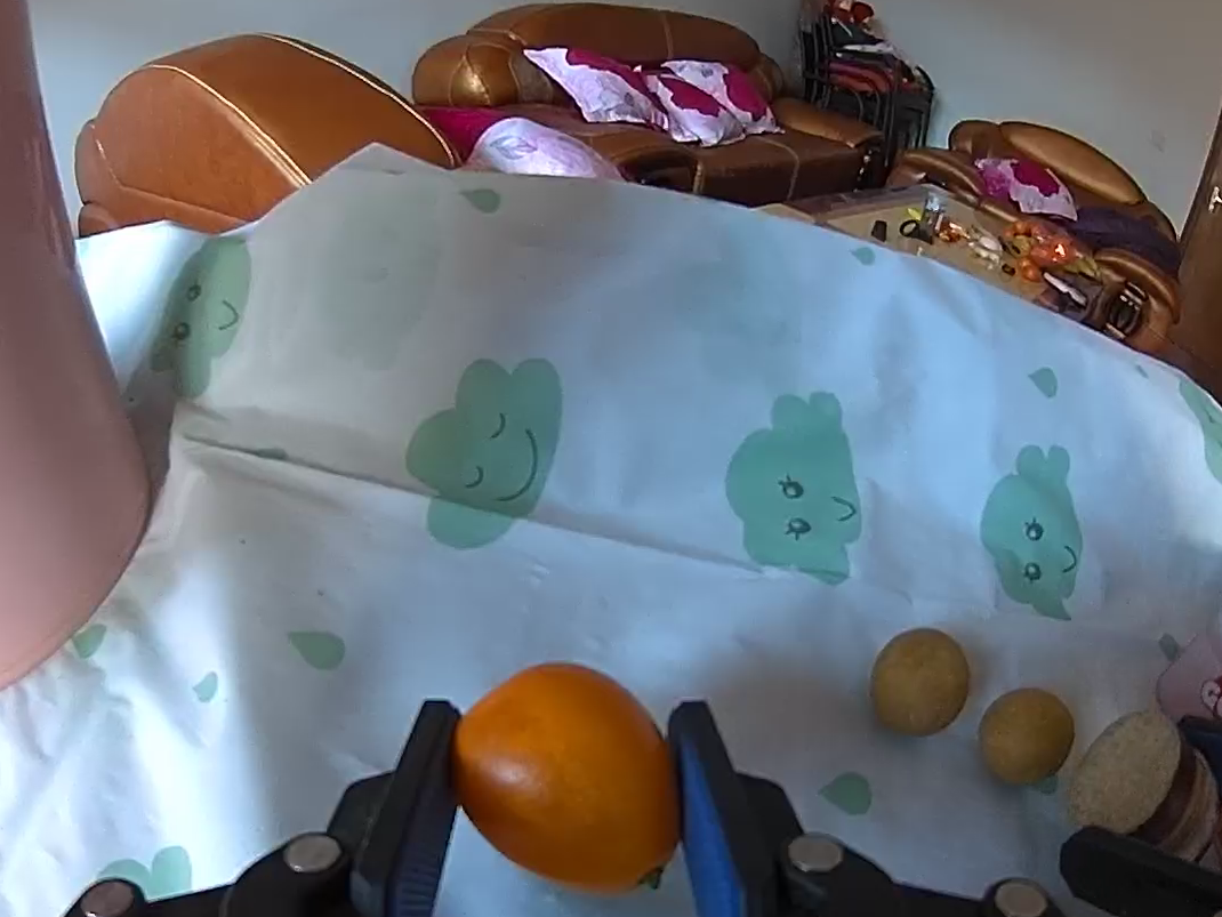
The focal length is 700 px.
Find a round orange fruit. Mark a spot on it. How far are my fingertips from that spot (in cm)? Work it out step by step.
Where the fingertips would meet: pixel (560, 728), depth ≈ 13.1 cm
Round orange fruit: pixel (567, 777), depth ≈ 9.7 cm
Forward = object depth - fingertip depth = 9.7 - 13.1 = -3.4 cm
Right of the fingertips ≈ 0.1 cm
Down from the fingertips ≈ -0.2 cm
Straight-line distance = √(forward² + right² + down²) = √((-3.4)² + 0.1² + (-0.2)²) = 3.4 cm
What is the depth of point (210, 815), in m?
0.120
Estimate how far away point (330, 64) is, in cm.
87.9
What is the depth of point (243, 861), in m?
0.114
